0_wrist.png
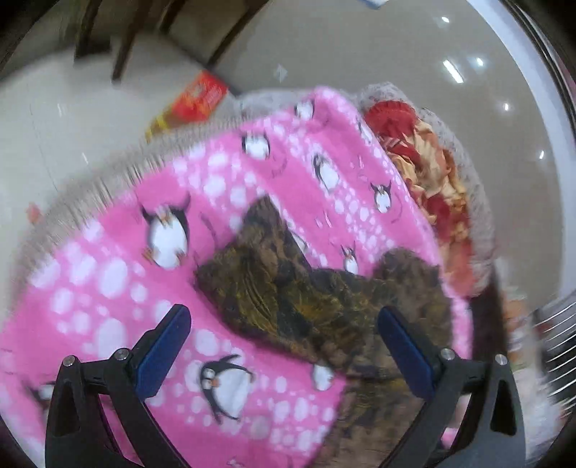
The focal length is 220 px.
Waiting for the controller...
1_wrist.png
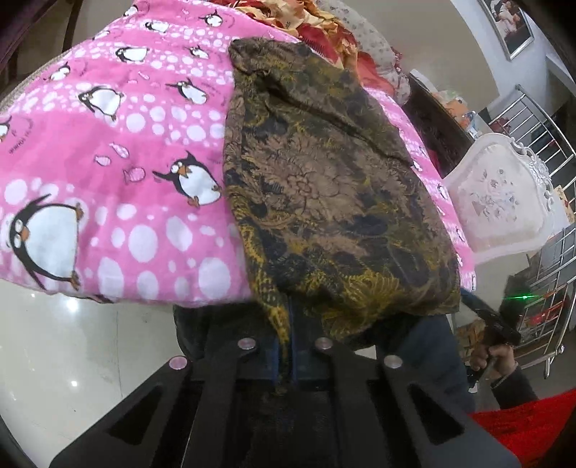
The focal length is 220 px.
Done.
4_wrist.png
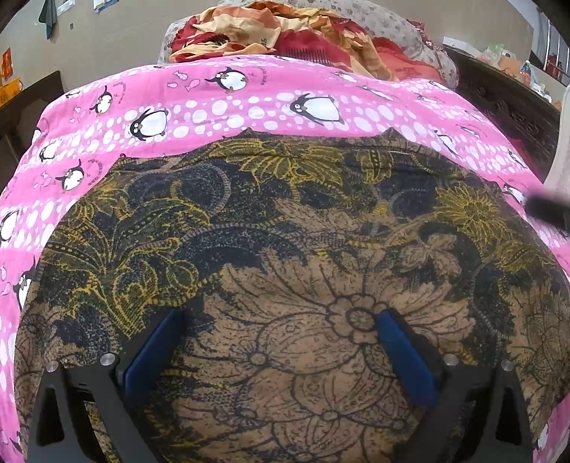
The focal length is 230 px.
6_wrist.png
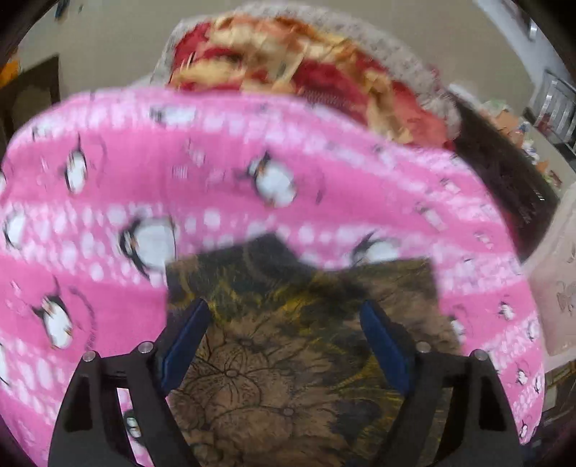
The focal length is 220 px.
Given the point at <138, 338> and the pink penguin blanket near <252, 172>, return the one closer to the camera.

The point at <138, 338>

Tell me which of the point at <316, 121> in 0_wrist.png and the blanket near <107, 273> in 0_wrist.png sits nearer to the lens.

The blanket near <107, 273> in 0_wrist.png

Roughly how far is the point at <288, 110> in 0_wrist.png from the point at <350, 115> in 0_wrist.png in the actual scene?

10.9 cm

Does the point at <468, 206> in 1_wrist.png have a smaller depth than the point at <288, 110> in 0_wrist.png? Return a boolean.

False

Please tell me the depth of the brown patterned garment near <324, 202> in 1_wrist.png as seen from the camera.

20.6 cm

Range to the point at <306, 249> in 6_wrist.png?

17.4 cm

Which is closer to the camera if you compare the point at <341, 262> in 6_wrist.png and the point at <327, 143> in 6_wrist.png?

The point at <341, 262> in 6_wrist.png

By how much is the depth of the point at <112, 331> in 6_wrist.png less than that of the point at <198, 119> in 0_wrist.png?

61.7 cm

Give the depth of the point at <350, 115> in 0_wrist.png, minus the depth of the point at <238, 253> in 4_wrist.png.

19.7 cm

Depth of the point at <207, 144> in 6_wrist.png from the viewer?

16.3 cm

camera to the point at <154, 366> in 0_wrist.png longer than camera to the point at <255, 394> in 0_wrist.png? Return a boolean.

False

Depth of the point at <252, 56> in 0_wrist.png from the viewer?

111.4 cm

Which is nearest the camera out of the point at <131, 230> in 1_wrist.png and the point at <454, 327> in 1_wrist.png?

The point at <131, 230> in 1_wrist.png

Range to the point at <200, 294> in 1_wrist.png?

11.3 cm

